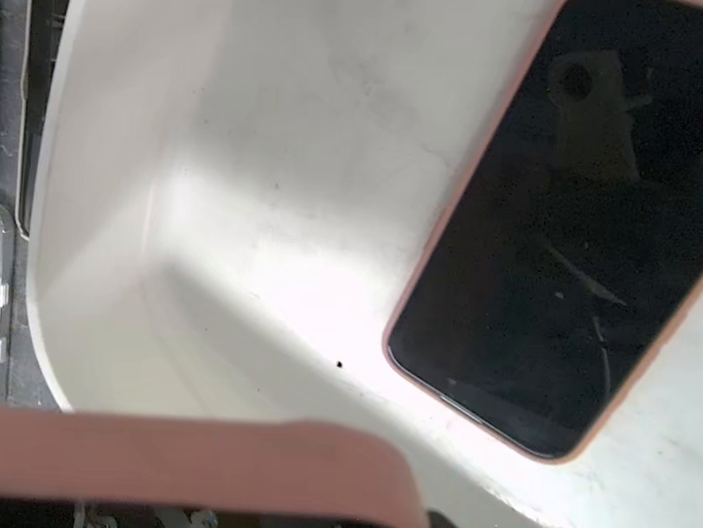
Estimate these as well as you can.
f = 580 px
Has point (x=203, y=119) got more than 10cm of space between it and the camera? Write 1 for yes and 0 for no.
1
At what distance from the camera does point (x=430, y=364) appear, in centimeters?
Roughly 25.8cm from the viewpoint.
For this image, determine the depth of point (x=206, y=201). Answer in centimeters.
The camera is 28.7cm from point (x=206, y=201).
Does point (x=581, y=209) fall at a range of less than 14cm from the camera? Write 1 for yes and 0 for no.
0
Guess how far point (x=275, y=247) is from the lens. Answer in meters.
Roughly 0.280m from the viewpoint.
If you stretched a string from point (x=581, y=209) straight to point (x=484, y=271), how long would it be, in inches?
My estimate is 1.4in.
